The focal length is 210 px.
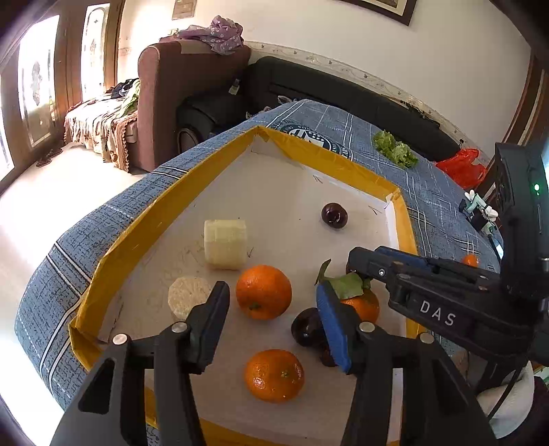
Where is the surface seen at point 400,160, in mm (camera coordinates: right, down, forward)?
(333, -184, 459)

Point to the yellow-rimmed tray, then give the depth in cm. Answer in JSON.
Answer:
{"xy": [400, 220], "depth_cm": 23.2}

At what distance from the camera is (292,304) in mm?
156

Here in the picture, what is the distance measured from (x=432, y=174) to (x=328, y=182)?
1.567 feet

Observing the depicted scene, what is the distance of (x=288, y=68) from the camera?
1199 mm

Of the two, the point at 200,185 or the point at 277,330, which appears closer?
the point at 277,330

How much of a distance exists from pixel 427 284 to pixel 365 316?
0.207ft

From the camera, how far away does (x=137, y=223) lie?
0.12m

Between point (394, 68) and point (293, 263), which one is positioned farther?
point (394, 68)

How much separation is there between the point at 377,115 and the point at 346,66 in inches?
19.35

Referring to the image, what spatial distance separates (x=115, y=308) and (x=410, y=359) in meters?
0.17

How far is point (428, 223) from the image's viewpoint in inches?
11.54

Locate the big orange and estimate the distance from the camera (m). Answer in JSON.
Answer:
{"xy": [263, 292], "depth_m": 0.124}

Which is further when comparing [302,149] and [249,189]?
[302,149]

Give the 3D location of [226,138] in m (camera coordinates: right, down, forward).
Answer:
(-0.074, -0.146, 0.304)

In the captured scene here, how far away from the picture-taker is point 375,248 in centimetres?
22.3

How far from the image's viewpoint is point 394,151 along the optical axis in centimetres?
46.5

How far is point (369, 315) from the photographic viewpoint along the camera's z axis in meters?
0.14

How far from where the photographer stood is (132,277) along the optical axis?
127 mm
